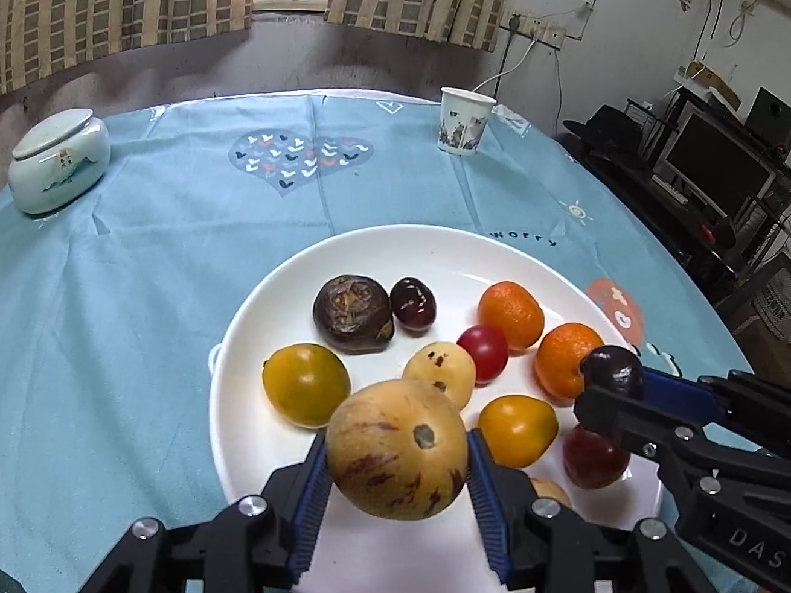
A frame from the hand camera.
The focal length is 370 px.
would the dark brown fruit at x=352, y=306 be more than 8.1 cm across No.
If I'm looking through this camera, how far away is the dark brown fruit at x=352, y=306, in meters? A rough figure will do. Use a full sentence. The dark brown fruit at x=352, y=306 has a depth from the camera of 0.20 m.
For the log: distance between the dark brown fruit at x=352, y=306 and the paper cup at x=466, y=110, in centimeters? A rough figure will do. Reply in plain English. Straight-line distance, the dark brown fruit at x=352, y=306 to the paper cup at x=466, y=110: 34 cm.
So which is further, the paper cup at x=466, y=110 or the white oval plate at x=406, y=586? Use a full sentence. Of the paper cup at x=466, y=110 and the white oval plate at x=406, y=586, the more remote from the camera is the paper cup.
